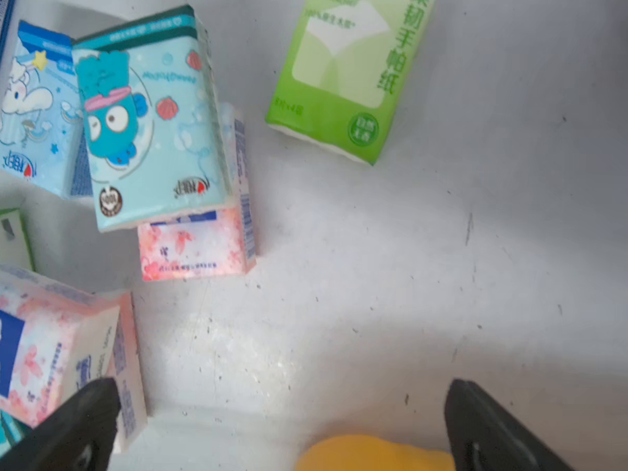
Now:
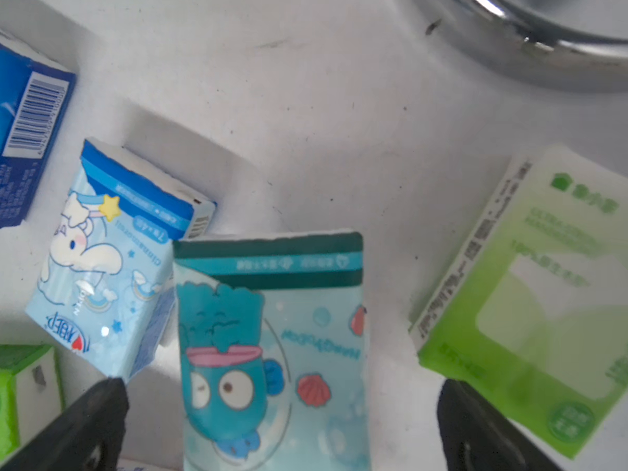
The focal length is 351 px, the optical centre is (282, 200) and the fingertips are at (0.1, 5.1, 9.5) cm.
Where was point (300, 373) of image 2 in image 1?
[157, 98]
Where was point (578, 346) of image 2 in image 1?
[356, 70]
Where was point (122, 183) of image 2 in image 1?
[46, 39]
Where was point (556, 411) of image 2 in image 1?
[352, 123]
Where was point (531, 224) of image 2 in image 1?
out of view
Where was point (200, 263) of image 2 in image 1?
[87, 43]
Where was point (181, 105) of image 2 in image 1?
out of view
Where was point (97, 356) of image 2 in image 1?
[44, 176]
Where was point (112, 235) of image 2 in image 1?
[44, 80]
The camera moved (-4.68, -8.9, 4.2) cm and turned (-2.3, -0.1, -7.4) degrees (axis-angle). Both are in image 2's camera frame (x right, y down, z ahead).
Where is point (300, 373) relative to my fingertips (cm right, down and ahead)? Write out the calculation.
Same point in image 1: (157, 98)
Lens distortion: small
Corrected for the turn = (157, 98) rotated by (2.3, 0.1, 7.4) degrees = (171, 67)
Parallax in y = 67 - 373 = -306 px
Pixels from centre = 67 - 200 = -133 px
Depth = (focal length × move down - pixels from centre × move ahead) / parallax = (351 × (-8.9) - (-133) × 4.2) / (-306) = (-3123.9 - (-558.6)) / (-306) = -2565.3 / (-306) = 8.4 cm
Right of the camera ≈ 0.4 cm
Down from the camera ≈ 3.9 cm
Offset = (right, down, depth) - fingertips = (0.4, 3.9, 8.4) - (0.1, 5.1, 9.5) = (0.3, -1.2, -1.1) cm
Between the fingers? maybe
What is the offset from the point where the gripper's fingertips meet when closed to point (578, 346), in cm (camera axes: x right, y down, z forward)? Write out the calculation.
Same point in image 1: (356, 70)
Lens distortion: small
Corrected for the turn = (356, 70) rotated by (2.3, 0.1, 7.4) degrees = (375, 65)
Parallax in y = 65 - 346 = -281 px
Pixels from centre = 65 - 200 = -135 px
Depth = (focal length × move down - pixels from centre × move ahead) / parallax = (351 × (-8.9) - (-135) × 4.2) / (-281) = (-3123.9 - (-567)) / (-281) = -2556.9 / (-281) = 9.1 cm
Right of the camera ≈ 7.7 cm
Down from the camera ≈ 3.5 cm
Offset = (right, down, depth) - fingertips = (7.7, 3.5, 9.1) - (0.1, 5.1, 9.5) = (7.6, -1.6, -0.4) cm
Between the fingers? no
